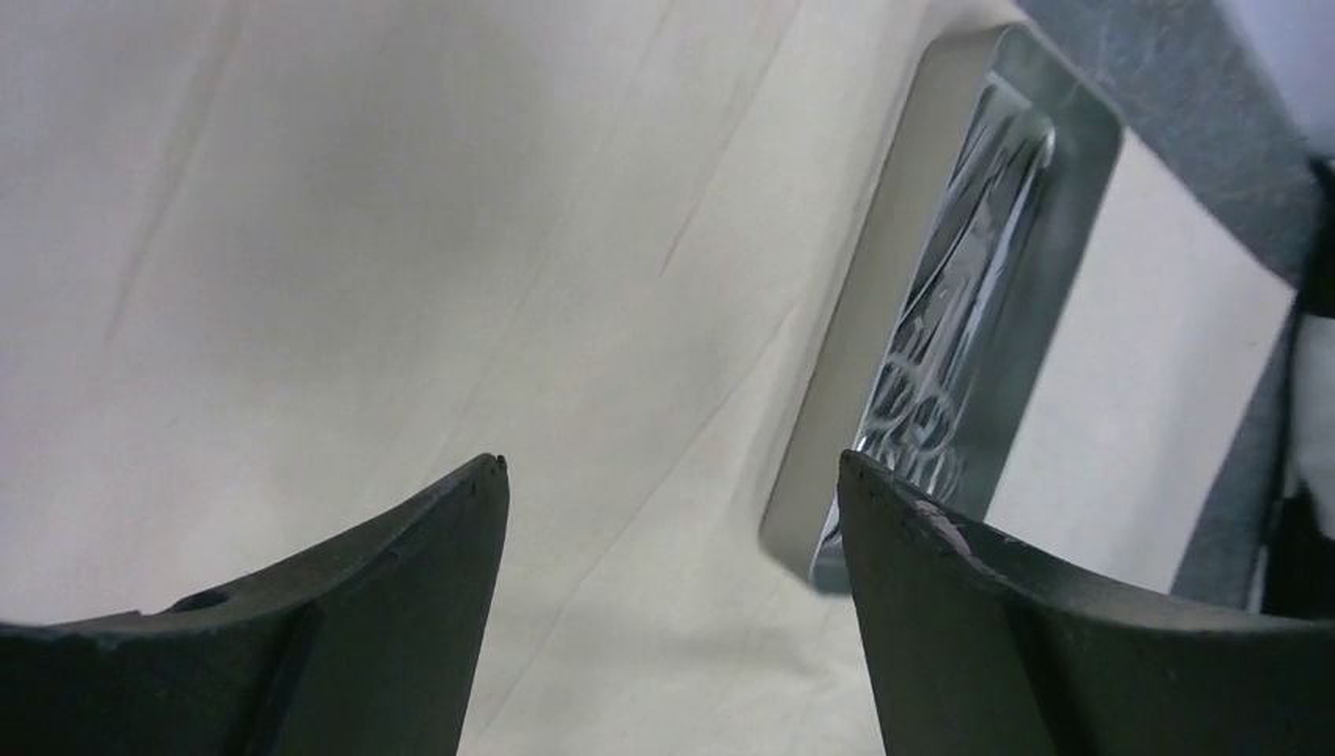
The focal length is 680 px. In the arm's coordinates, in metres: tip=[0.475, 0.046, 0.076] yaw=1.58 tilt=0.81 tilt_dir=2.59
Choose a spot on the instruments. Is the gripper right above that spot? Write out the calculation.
Instruments: at (961, 300)
Where the gripper would land: (572, 405)
Error right in the image: about 0.163 m
Error up in the image: about 0.021 m
Image right, in the arm's axes = (cos(yaw), sin(yaw)) = (cos(1.58), sin(1.58)) = (-0.009, 1.000)
Image up, in the arm's axes = (-sin(yaw), cos(yaw)) = (-1.000, -0.009)
Move = error right * image right + error up * image up = 0.163 * (-0.009, 1.000) + 0.021 * (-1.000, -0.009) = (-0.022, 0.163) m
Goal = tip + move = (0.475, 0.046) + (-0.022, 0.163) = (0.453, 0.209) m
Distance to move = sqrt((-0.022)^2 + 0.163^2) = 0.164 m
Lined up (within 0.02 m)? 0.164 >= 0.02, so no
